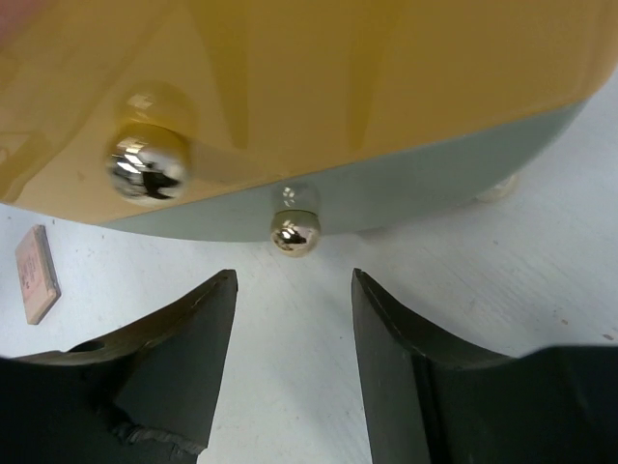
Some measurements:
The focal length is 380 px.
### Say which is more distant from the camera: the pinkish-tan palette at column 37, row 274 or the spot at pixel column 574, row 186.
the pinkish-tan palette at column 37, row 274

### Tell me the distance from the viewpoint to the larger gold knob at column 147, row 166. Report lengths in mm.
105 mm

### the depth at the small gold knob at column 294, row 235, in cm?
14.8 cm

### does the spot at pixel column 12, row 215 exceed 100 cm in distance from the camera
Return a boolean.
false

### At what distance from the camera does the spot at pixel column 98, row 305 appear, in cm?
33.1 cm

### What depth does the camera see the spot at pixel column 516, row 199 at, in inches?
6.9 in

